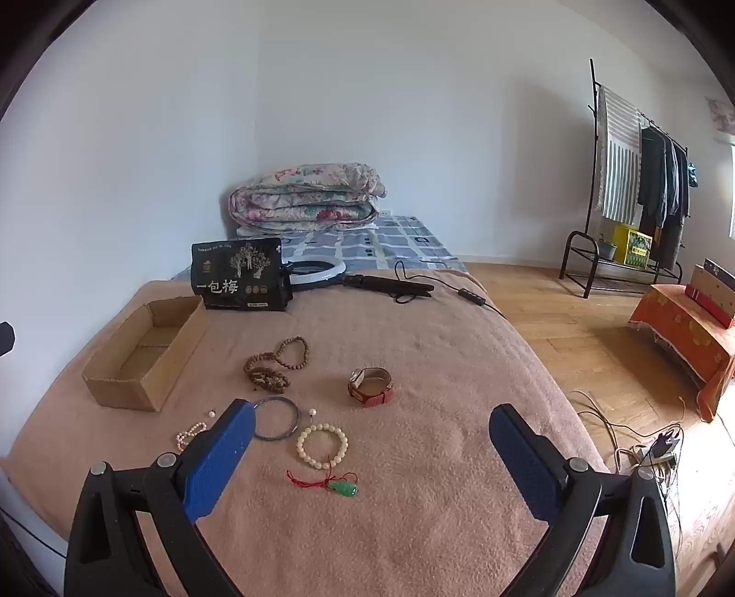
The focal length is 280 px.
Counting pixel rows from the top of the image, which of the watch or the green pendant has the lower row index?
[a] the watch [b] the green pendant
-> [a] the watch
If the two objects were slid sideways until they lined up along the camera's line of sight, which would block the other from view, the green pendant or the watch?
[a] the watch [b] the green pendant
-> [b] the green pendant
